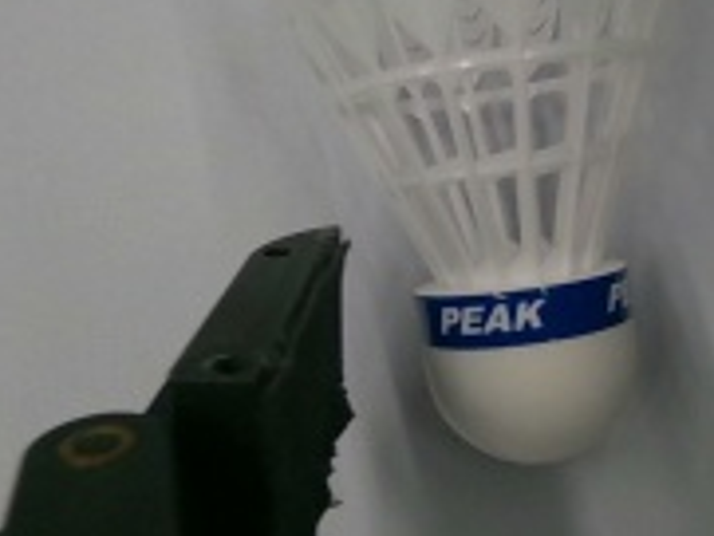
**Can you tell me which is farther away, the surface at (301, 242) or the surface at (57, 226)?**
The surface at (57, 226)

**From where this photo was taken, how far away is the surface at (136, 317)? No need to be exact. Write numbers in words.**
One hundred twenty-seven millimetres

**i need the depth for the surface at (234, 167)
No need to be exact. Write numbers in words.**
One hundred twenty-eight millimetres

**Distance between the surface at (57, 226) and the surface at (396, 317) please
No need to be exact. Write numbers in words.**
Fifty-two millimetres

